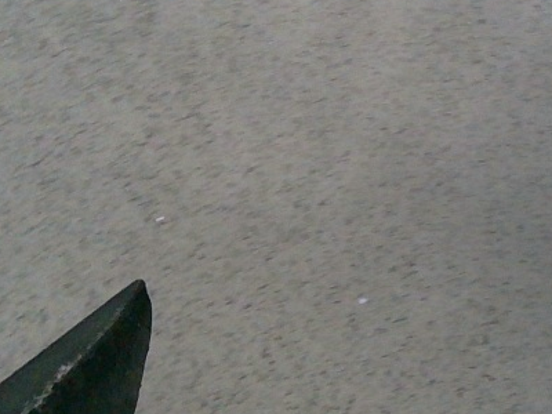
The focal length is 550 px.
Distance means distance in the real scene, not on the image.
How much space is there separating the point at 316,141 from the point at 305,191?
32 millimetres

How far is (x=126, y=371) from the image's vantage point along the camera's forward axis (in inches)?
3.60

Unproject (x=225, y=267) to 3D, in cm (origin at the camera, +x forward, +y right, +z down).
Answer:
(31.0, -2.7, 3.3)

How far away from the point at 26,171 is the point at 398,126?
0.718 feet

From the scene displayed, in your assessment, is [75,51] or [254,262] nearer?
[254,262]

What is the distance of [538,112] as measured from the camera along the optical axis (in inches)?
13.18

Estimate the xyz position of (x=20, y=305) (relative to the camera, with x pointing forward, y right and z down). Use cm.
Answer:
(30.4, -13.4, 5.2)

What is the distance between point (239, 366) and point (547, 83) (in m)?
0.258

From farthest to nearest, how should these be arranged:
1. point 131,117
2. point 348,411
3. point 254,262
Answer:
point 131,117 → point 254,262 → point 348,411

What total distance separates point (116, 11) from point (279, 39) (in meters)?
0.106

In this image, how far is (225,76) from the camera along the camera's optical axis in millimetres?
343

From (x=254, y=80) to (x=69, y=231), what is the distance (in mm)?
139

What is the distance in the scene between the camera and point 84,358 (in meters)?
0.080

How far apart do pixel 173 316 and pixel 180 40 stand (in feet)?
0.561

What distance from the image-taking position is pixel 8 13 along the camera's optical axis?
0.356m

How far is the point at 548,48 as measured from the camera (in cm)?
34.8

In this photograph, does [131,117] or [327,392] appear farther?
[131,117]

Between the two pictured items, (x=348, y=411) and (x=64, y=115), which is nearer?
(x=348, y=411)

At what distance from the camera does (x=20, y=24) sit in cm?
35.4

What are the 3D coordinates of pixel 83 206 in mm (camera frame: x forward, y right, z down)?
(320, -107, -1)

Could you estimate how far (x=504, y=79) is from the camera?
34.2 cm

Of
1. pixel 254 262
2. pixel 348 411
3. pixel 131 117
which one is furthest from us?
pixel 131 117

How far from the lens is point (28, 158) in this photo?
0.328m
